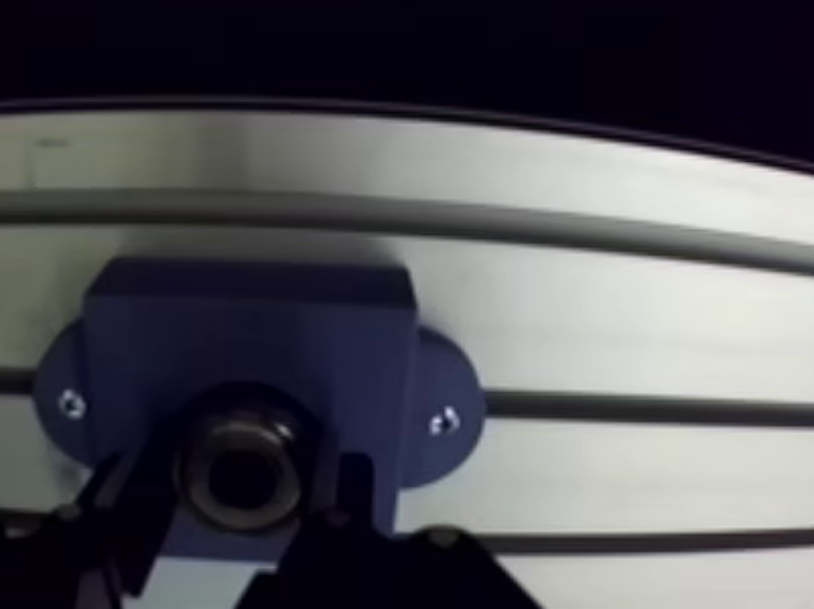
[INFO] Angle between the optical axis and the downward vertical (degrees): 23
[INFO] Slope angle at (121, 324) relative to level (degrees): 1
